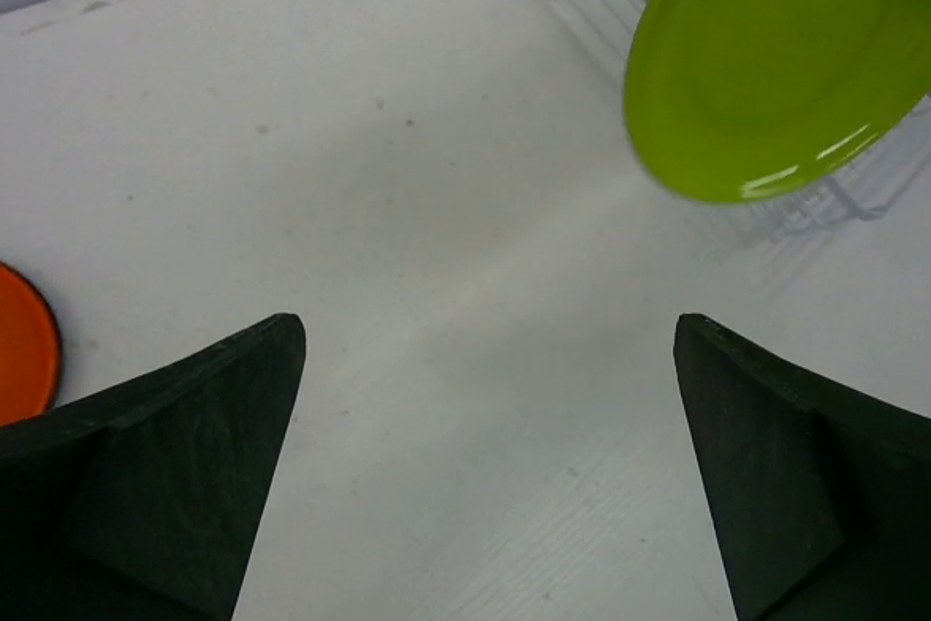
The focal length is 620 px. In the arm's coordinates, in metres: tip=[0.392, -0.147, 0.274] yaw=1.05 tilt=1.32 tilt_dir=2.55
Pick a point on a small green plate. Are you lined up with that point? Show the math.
Small green plate: pixel (782, 53)
Where the gripper would land if it went straight down: (381, 456)
Error right in the picture: about 0.123 m
Error up in the picture: about 0.129 m
Picture right, in the arm's axes = (cos(yaw), sin(yaw)) = (cos(1.05), sin(1.05)) = (0.498, 0.867)
Picture up, in the arm's axes = (-sin(yaw), cos(yaw)) = (-0.867, 0.498)
Move = error right * picture right + error up * picture up = 0.123 * (0.498, 0.867) + 0.129 * (-0.867, 0.498) = (-0.051, 0.171) m
Target = tip + move = (0.392, -0.147) + (-0.051, 0.171) = (0.341, 0.024) m
Distance to move = sqrt((-0.051)^2 + 0.171^2) = 0.178 m
Lined up (within 0.02 m)? 0.178 >= 0.02, so no
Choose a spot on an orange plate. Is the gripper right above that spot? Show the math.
Orange plate: pixel (29, 338)
Where the gripper would land if it went straight down: (381, 456)
Error right in the picture: about -0.203 m
Error up in the picture: about 0.054 m
Picture right, in the arm's axes = (cos(yaw), sin(yaw)) = (cos(1.05), sin(1.05)) = (0.498, 0.867)
Picture up, in the arm's axes = (-sin(yaw), cos(yaw)) = (-0.867, 0.498)
Move = error right * picture right + error up * picture up = -0.203 * (0.498, 0.867) + 0.054 * (-0.867, 0.498) = (-0.148, -0.149) m
Target = tip + move = (0.392, -0.147) + (-0.148, -0.149) = (0.244, -0.296) m
Distance to move = sqrt((-0.148)^2 + (-0.149)^2) = 0.210 m
Lined up (within 0.02 m)? 0.210 >= 0.02, so no
